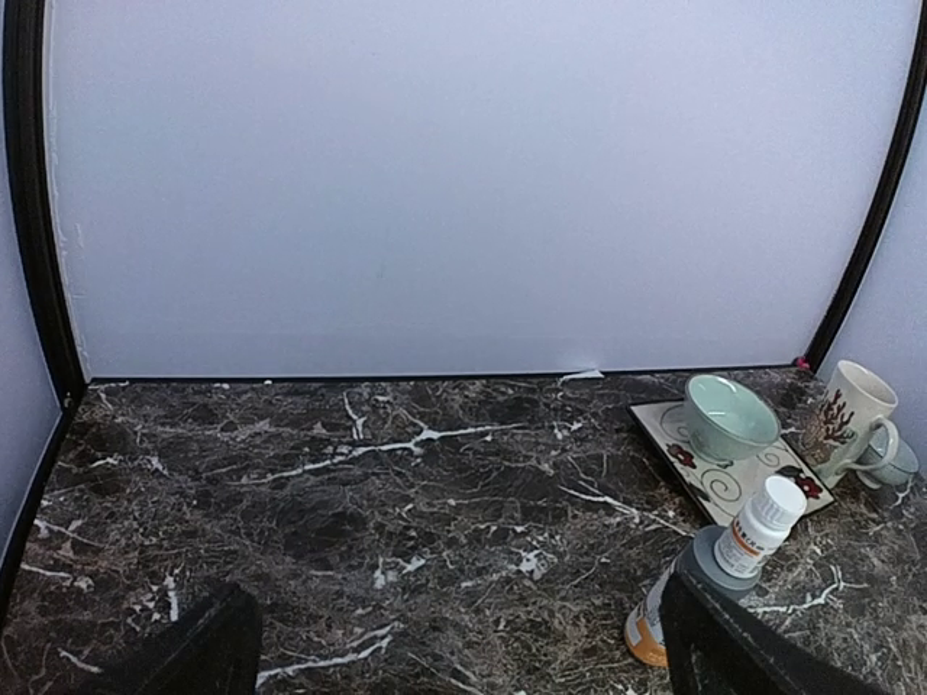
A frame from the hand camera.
Prompt: Could the gripper sweep through the whole left half of the photo and hit the small white bottle at (761, 527)?
(A) yes
(B) no
Response: B

Prompt: If the photo were mistakenly rotated 180 degrees and then flipped top-to-bottom, which side of centre would the white cap at (779, 503) be on, left or right?
(A) left
(B) right
Response: A

